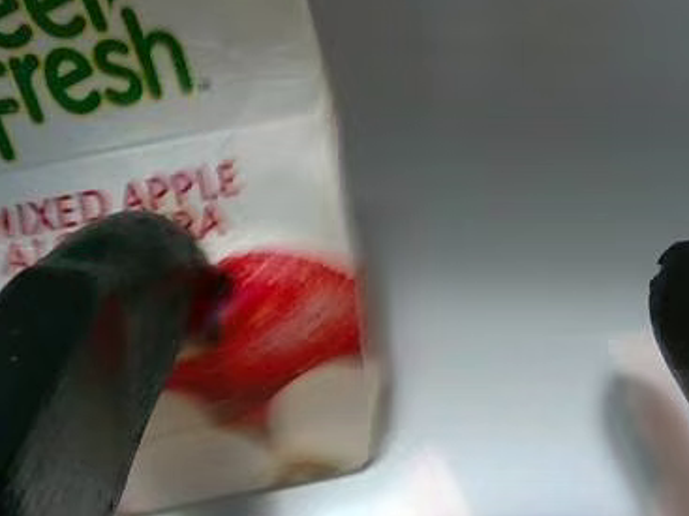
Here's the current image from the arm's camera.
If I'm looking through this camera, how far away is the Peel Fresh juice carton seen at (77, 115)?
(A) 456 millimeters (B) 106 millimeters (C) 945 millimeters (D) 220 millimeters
(B) 106 millimeters
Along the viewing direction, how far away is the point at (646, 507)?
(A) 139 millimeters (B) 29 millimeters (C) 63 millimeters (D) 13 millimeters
(A) 139 millimeters
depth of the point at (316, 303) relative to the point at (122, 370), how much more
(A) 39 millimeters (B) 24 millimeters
(A) 39 millimeters
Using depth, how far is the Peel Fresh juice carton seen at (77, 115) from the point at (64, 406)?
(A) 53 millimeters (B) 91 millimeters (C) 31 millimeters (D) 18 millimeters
(A) 53 millimeters
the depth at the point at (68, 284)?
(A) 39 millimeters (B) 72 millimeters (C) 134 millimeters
(B) 72 millimeters
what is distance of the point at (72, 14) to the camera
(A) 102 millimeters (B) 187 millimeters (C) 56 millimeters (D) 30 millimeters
(A) 102 millimeters
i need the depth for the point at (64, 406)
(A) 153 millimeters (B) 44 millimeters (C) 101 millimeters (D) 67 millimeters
(D) 67 millimeters
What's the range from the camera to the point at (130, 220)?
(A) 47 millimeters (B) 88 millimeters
(B) 88 millimeters
